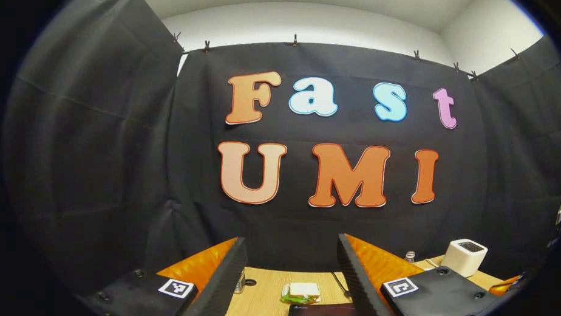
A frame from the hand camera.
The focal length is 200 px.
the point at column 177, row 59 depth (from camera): 34.6 inches
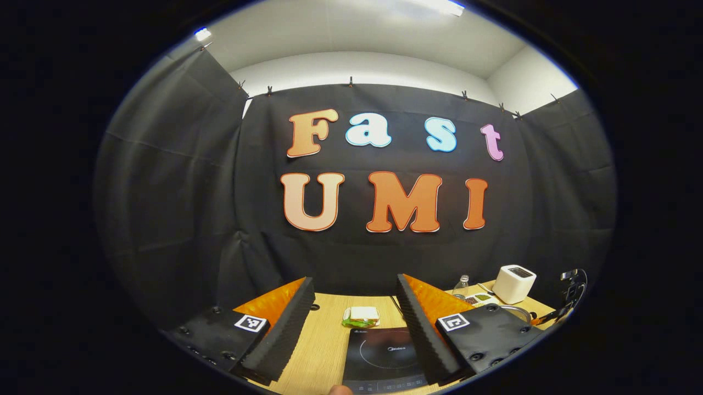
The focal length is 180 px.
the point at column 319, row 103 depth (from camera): 33.7 inches
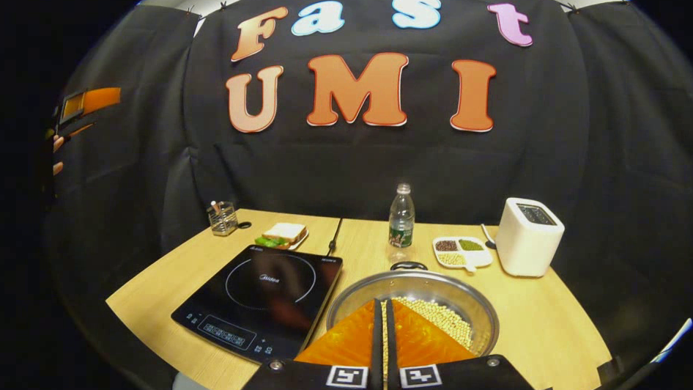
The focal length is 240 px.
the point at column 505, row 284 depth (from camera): 15.8 inches
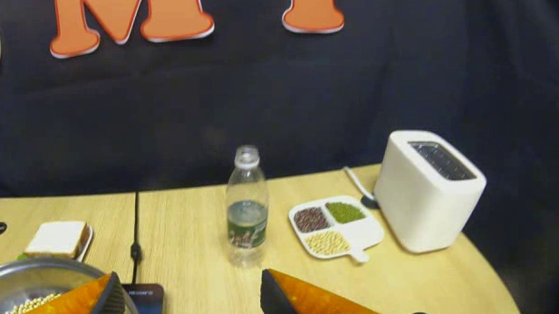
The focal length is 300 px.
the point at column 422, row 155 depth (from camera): 19.0 inches
